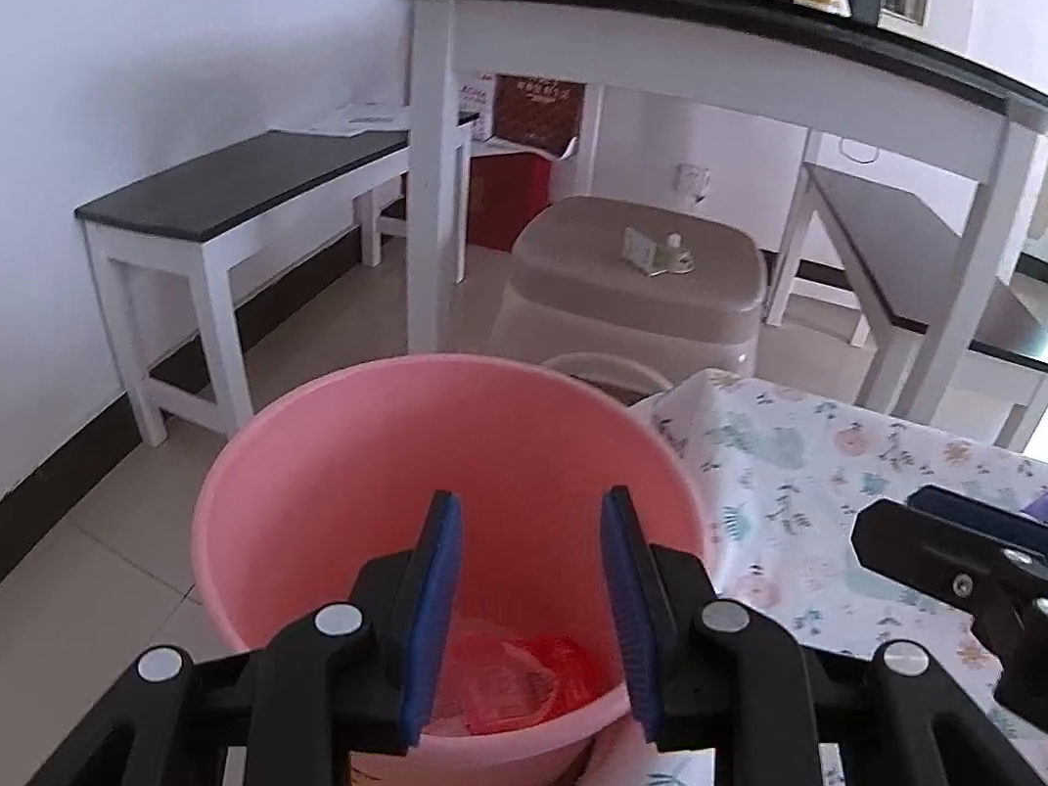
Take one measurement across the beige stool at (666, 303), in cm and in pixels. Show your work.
Real size ≈ 25.9 cm
Edge pixels: (510, 267), (759, 326)
Size in the image = √((759 - 510)² + (326 - 267)²) = 256 px
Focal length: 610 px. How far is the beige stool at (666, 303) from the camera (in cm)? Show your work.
Depth = focal length · real size / size in the image = 610 · 25.9 / 256 = 61.7 cm
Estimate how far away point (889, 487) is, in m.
0.330
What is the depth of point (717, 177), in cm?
168.1
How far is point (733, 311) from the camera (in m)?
0.559
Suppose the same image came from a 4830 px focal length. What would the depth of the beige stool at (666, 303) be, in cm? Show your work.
Depth = focal length · real size / size in the image = 4830 · 25.9 / 256 = 488.7 cm
